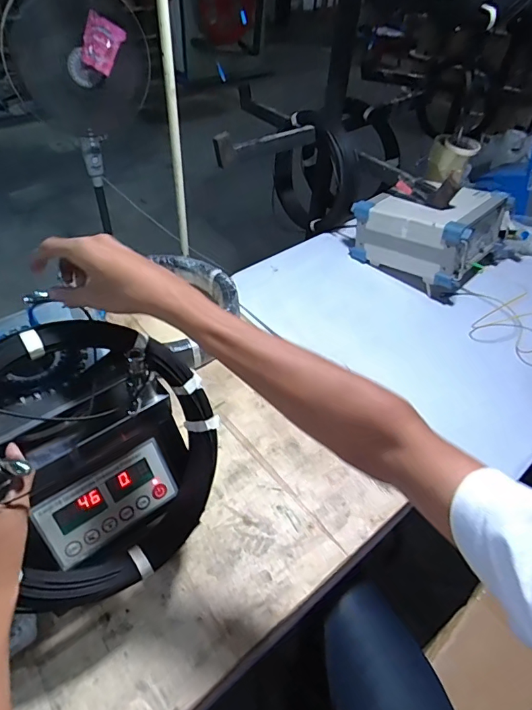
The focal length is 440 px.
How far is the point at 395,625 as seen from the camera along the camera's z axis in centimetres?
65.6

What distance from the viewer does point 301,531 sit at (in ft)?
2.16

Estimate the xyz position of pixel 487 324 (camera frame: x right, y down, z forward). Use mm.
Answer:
(525, -72, 1057)

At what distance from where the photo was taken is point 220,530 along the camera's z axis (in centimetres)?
65.4

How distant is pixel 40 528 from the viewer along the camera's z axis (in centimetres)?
47.8

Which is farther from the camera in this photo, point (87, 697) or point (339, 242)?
point (339, 242)

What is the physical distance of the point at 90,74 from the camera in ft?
4.45

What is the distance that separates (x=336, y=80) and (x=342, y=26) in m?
0.12

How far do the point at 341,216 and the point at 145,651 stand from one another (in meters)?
1.12

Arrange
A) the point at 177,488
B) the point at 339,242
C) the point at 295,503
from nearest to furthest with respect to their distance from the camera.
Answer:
the point at 177,488, the point at 295,503, the point at 339,242

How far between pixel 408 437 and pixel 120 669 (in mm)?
455

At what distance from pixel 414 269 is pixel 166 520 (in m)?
0.83

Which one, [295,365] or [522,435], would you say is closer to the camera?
[295,365]

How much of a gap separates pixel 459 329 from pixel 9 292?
71.59 inches

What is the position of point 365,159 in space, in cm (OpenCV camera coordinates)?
(25.7, -50.6, 114.9)

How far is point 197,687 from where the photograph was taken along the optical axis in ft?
1.73

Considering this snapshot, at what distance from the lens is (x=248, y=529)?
659 millimetres

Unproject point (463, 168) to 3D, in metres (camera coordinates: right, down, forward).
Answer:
(0.532, -0.504, 1.199)

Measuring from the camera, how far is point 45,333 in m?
0.44

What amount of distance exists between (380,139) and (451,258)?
43.5cm

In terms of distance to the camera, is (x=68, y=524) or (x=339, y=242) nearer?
(x=68, y=524)

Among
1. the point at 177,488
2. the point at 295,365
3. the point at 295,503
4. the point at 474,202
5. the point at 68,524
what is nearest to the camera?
the point at 295,365

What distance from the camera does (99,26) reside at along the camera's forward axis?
1300mm
